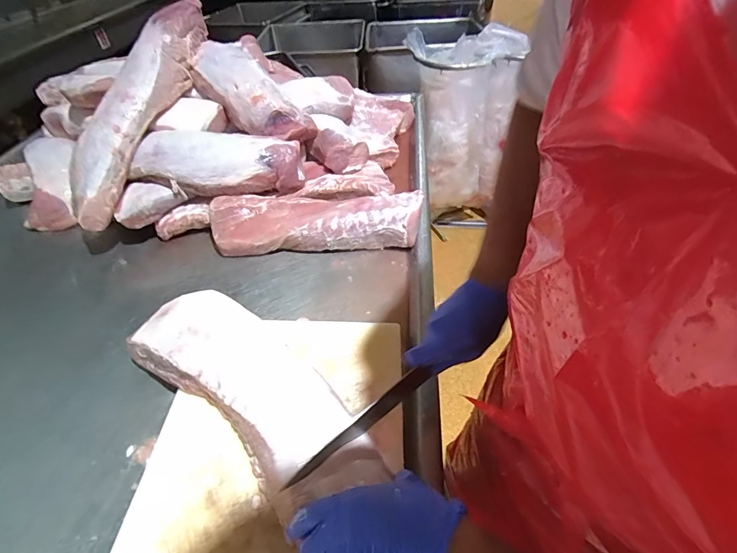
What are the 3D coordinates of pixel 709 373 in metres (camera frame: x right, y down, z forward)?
(0.127, 0.036, 0.147)

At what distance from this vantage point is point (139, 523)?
433 millimetres

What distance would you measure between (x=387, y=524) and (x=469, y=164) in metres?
1.73

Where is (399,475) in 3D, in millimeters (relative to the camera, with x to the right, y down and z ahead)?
(32, 201, 397)

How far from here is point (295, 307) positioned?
668 millimetres

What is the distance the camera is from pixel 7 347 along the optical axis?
62.6 cm

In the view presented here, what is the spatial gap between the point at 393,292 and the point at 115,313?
1.585 feet

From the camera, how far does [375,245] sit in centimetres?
75.7

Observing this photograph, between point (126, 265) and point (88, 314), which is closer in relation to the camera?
point (88, 314)

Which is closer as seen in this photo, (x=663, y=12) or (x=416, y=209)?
(x=663, y=12)

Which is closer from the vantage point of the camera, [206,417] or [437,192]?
[206,417]

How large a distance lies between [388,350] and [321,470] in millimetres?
212

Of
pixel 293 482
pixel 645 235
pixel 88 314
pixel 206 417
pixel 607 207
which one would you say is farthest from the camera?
pixel 88 314

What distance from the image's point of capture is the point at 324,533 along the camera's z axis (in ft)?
1.12

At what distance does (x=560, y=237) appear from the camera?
0.21 m

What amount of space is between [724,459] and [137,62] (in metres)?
1.01

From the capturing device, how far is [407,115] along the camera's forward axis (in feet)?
3.58

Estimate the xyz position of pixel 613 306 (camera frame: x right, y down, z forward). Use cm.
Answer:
(11.3, 1.4, 18.1)

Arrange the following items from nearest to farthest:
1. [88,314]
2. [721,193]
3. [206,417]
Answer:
[721,193] → [206,417] → [88,314]

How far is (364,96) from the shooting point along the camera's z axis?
1046 millimetres

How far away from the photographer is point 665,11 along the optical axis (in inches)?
5.53

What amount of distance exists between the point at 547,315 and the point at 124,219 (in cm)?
79.2

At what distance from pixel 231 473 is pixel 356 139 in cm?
67.0
